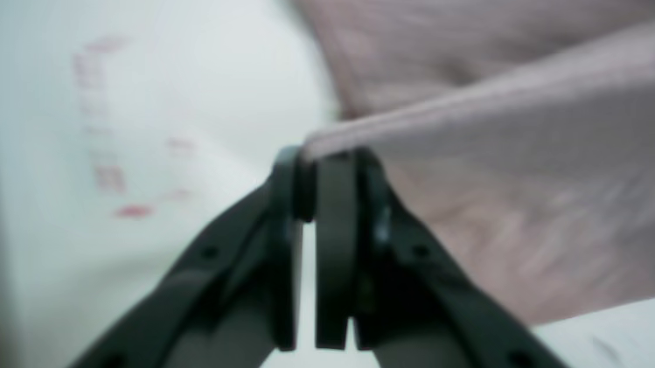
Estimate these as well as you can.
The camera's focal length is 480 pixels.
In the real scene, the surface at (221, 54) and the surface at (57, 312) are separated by 25.7 cm, point to point.
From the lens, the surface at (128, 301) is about 36.5 cm away.
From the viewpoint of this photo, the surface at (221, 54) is 36.7 cm away.
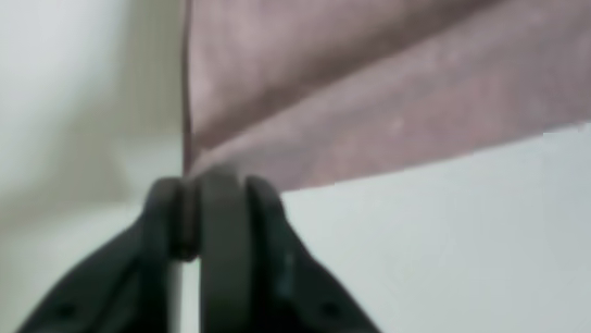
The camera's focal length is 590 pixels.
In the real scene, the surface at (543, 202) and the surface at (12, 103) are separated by 18.0 cm, point to point.
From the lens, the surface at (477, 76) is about 17.1 cm away.
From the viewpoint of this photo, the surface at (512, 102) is 17.3 cm away.
